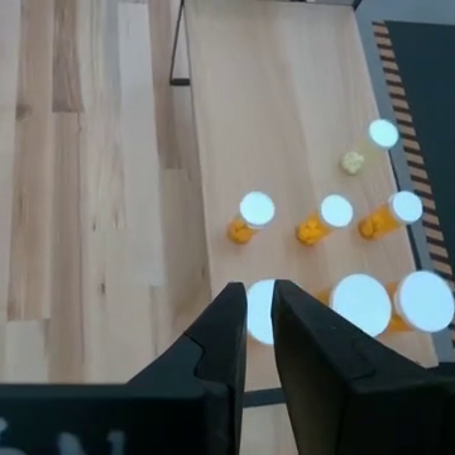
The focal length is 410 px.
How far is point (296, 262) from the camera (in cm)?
36.5
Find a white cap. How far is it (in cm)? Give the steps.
Location: (358, 301)
Opposite edges: (337, 283), (389, 319)
Span in the image = sqrt((389 - 337)^2 + (319 - 283)^2) = 63 px
Physical span: about 4.6 cm
Distance = focal length * physical span / span in the image = 410 * 4.6 / 63 = 29.9 cm
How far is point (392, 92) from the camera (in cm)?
173.2
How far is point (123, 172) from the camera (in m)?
0.52
